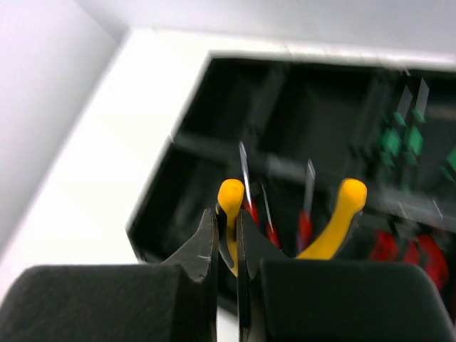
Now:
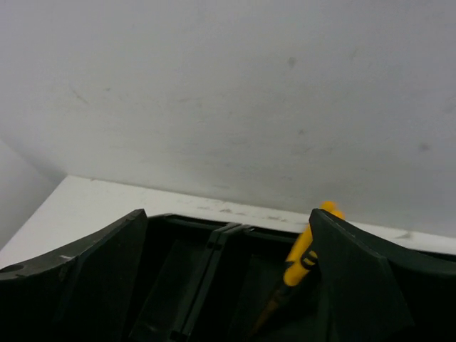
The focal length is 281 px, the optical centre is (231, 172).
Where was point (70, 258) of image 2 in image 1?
on the gripper
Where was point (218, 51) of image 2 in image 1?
out of view
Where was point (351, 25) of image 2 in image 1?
out of view
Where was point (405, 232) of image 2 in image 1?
out of view
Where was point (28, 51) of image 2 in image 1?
out of view
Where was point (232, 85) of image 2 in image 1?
out of view
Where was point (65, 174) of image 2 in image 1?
[128, 26]
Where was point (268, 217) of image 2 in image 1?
[323, 52]
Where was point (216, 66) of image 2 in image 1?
out of view
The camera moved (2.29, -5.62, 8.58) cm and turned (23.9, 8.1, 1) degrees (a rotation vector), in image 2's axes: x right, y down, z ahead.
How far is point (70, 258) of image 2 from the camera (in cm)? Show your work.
Match in image 1: it moves with the camera, so can't triangulate
Depth by eye ≈ 8.4 cm
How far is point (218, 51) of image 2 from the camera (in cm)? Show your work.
Match in image 1: out of view, so can't triangulate
Depth by eye ≈ 23.4 cm
